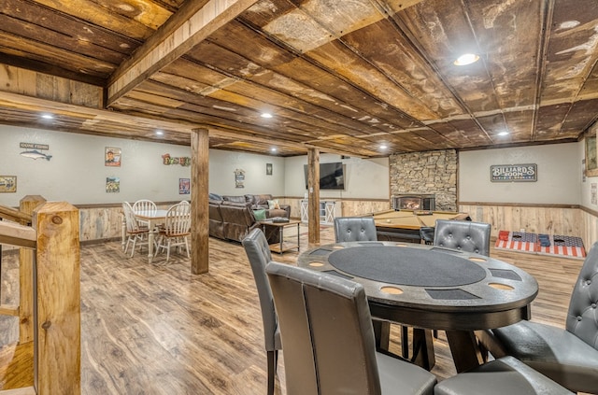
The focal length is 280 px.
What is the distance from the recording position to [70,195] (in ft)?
18.9

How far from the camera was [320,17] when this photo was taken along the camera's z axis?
158 cm

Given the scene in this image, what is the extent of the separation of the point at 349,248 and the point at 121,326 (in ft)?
7.22

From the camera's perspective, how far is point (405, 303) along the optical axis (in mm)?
1248

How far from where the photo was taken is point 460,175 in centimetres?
716

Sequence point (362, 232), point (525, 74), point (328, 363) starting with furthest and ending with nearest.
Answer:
point (362, 232) → point (525, 74) → point (328, 363)

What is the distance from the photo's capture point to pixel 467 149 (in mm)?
7035

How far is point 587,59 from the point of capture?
6.92ft

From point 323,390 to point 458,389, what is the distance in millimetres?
519

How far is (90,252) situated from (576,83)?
7348 millimetres

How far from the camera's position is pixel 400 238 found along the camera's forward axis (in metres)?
4.32

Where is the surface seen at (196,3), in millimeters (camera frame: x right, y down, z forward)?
(-600, -1139, 1664)

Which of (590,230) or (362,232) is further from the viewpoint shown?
(590,230)

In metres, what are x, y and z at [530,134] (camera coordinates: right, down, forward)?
(4.35, -1.18, 5.34)

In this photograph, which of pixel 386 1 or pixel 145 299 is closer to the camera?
pixel 386 1

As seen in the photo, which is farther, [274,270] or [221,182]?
[221,182]

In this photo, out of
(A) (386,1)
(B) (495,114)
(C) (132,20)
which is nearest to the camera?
(A) (386,1)

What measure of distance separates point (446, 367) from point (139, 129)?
610cm

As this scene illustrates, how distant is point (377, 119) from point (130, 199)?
19.0 ft

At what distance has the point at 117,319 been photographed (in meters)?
2.73

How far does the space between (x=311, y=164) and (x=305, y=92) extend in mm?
3812

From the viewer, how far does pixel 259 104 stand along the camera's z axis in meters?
3.19

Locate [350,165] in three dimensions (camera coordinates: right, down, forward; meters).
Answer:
(1.67, -1.02, 9.12)
